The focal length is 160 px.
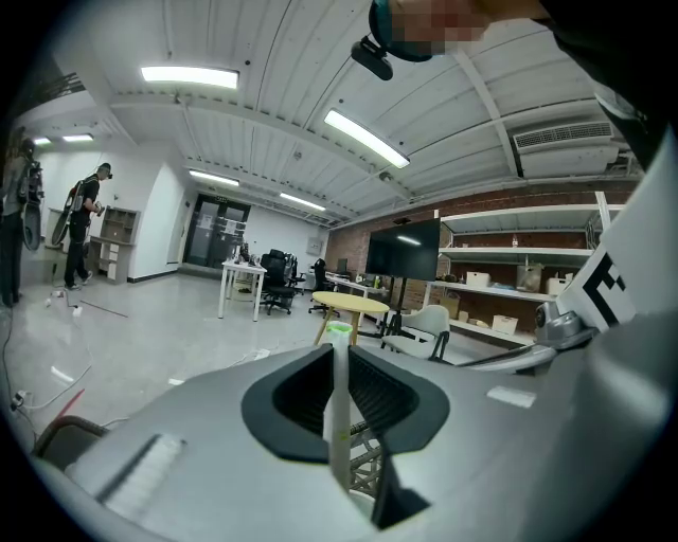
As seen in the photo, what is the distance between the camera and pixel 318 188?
3.784 m

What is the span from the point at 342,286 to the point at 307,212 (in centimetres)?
254.9

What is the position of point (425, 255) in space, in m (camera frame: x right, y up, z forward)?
(1.010, 0.141, 1.684)

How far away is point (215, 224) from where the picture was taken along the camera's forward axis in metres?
3.901

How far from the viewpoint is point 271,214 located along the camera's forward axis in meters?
4.636

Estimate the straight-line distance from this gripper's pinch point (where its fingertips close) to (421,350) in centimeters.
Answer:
128.7

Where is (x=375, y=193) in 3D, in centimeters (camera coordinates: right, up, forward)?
(90.4, 174.9, 347.1)

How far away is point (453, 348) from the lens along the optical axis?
174.7 centimetres

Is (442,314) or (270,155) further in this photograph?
(270,155)

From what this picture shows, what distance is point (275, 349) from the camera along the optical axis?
1.498m

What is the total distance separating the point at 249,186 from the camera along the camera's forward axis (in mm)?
3862

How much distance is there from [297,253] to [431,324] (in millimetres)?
4461

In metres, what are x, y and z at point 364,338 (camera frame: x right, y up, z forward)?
(0.421, -1.051, 2.251)

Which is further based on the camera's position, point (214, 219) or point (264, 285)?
point (214, 219)

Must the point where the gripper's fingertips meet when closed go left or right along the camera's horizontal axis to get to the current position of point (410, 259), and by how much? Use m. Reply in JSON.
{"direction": "right", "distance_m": 0.898}

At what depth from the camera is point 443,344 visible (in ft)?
3.283

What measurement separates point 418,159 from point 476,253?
172.1 cm

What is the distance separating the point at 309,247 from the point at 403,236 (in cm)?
372.1

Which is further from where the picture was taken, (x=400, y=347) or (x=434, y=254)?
(x=434, y=254)

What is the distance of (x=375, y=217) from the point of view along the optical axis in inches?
159.13

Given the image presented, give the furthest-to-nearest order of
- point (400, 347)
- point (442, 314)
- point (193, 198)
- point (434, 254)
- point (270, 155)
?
point (193, 198)
point (270, 155)
point (434, 254)
point (442, 314)
point (400, 347)

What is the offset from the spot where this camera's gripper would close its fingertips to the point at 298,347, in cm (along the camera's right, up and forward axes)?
(-43.6, -83.7, 153.6)

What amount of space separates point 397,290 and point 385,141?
2.535 metres

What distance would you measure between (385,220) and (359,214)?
1294 mm

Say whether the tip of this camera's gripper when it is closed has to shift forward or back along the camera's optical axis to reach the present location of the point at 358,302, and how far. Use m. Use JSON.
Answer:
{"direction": "forward", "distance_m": 1.101}

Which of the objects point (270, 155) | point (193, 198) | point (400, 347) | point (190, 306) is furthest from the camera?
point (193, 198)

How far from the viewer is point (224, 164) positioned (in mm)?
2880
